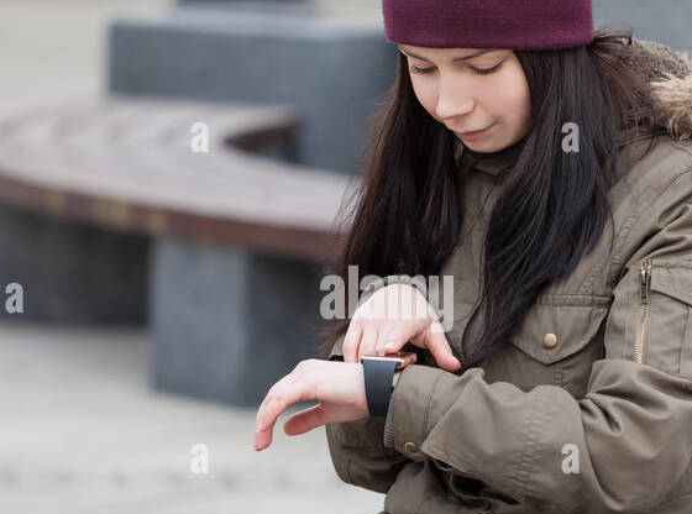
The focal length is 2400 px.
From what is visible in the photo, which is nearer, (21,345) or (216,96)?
(21,345)

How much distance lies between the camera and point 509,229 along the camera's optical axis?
281cm

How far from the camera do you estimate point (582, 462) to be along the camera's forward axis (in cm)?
255

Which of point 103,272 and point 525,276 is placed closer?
point 525,276

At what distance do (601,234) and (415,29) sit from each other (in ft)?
1.04

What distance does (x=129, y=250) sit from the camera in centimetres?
834

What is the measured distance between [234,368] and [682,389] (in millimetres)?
4434

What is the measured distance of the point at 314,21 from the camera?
31.7 feet

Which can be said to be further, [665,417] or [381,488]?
[381,488]

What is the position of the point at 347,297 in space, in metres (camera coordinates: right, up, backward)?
(0.00, -0.05, -3.08)

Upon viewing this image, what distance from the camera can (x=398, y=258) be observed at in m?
2.98

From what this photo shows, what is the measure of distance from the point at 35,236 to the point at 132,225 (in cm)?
118

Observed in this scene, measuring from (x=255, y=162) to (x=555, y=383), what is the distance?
17.2ft

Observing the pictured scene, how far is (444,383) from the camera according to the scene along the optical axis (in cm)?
263

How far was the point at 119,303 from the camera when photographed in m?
8.26

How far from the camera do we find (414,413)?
2625 mm

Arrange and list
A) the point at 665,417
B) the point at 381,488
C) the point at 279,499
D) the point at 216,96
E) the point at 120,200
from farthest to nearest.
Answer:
the point at 216,96 → the point at 120,200 → the point at 279,499 → the point at 381,488 → the point at 665,417

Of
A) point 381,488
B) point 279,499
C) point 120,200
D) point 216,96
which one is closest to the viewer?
point 381,488

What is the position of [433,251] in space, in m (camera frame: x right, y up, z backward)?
(0.11, 0.01, -2.95)

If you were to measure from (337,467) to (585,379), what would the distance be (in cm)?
40

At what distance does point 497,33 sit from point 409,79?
23 cm

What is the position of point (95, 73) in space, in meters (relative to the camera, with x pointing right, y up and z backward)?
(-1.63, 1.19, -15.74)

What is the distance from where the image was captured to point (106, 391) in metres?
7.19
